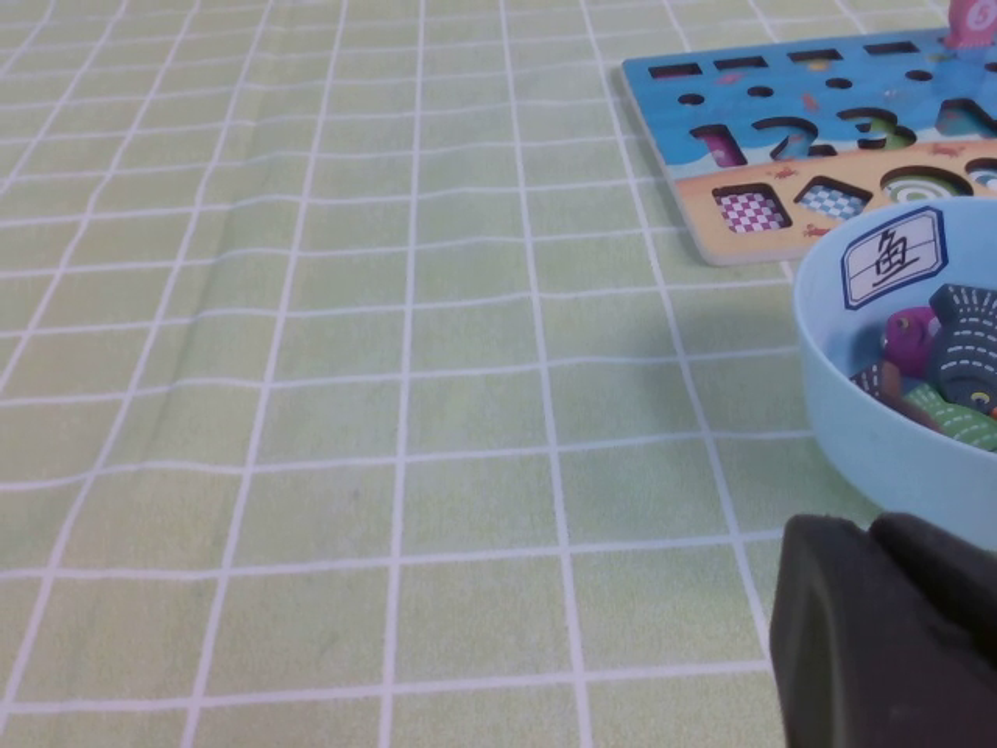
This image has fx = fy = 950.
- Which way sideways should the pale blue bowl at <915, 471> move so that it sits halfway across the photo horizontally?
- Left.
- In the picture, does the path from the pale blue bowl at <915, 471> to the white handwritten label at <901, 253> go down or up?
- Up.
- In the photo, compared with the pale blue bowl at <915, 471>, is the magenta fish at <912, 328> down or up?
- Up.
